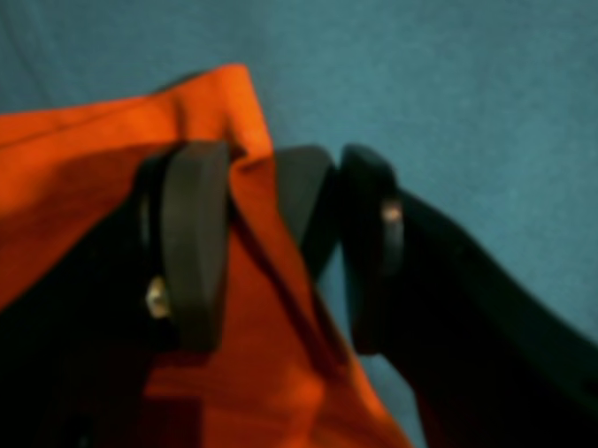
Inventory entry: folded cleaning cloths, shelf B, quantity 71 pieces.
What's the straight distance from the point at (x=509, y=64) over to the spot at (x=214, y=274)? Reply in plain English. Straight-line distance, the point at (x=509, y=64) to the spot at (x=214, y=274): 80 mm.
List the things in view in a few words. orange cloth, dark gripper fingers, blue-green surface
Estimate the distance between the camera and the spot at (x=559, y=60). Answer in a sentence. The distance from the camera to the spot at (x=559, y=60) is 110 mm.
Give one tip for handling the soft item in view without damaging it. Pinch it gently by the edge and lift slowly so it doesn't snag or tear.
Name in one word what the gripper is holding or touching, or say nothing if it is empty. cloth
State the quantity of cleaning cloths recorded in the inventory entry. The entry records 71 pieces.
